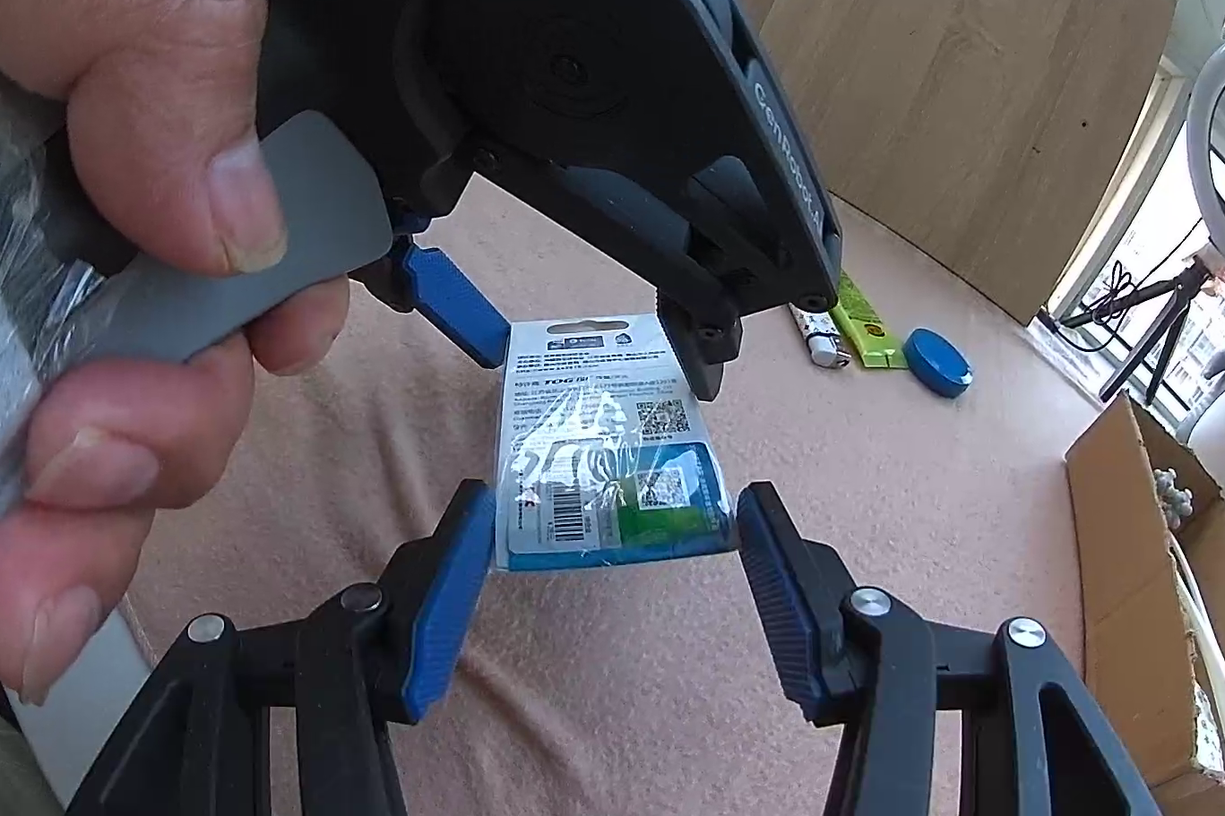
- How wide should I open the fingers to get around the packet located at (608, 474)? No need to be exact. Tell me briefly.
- The packet located at (608, 474) measures 5 centimeters across.
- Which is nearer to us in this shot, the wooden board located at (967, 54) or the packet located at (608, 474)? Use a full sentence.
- Between the wooden board located at (967, 54) and the packet located at (608, 474), the one more in the foreground is the packet.
